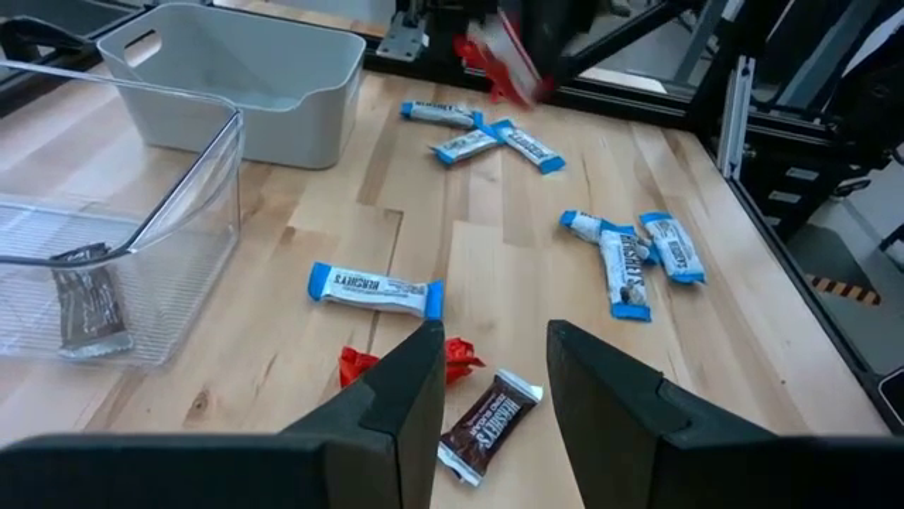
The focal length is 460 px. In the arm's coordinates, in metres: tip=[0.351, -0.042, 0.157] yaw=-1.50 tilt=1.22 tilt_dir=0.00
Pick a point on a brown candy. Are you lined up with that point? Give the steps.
Brown candy: at (486, 416)
Spot straight below the gripper: below the picture
Error right in the picture ~ 0.035 m
Error up in the picture ~ 0.069 m
Picture right, in the arm's axes = (cos(yaw), sin(yaw)) = (cos(-1.50), sin(-1.50)) = (0.071, -0.997)
Picture up, in the arm's axes = (-sin(yaw), cos(yaw)) = (0.997, 0.071)
Move = error right * picture right + error up * picture up = 0.035 * (0.071, -0.997) + 0.069 * (0.997, 0.071) = (0.071, -0.030) m
Target = tip + move = (0.351, -0.042) + (0.071, -0.030) = (0.422, -0.072) m
Length of the move = sqrt(0.071**2 + (-0.030)**2) = 0.077 m
Lined up (within 0.02 m)? 0.077 >= 0.02, so no
